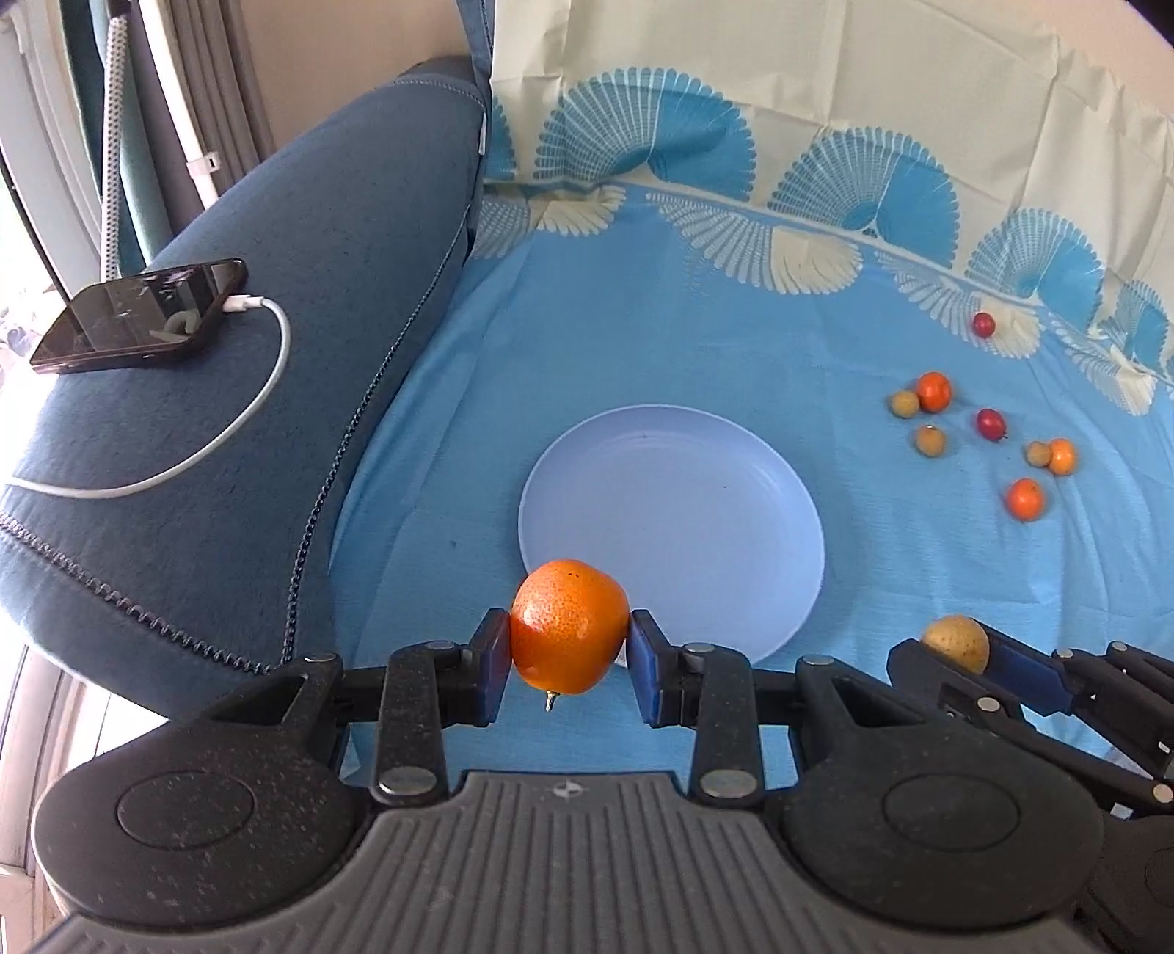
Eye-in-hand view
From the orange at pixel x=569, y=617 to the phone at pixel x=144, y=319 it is 28.1 cm.
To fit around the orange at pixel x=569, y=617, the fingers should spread 3.4 cm.
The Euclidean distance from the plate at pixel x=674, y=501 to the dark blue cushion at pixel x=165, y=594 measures 30.6 cm.
